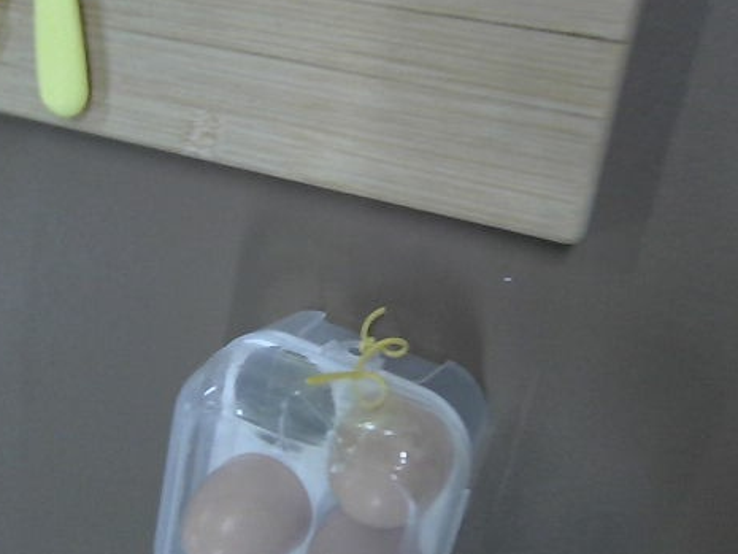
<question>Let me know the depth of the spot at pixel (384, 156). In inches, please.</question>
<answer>9.9</answer>
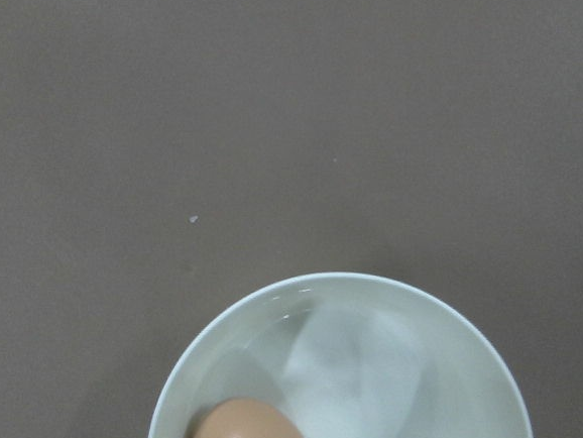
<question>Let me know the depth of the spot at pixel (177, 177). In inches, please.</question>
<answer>7.7</answer>
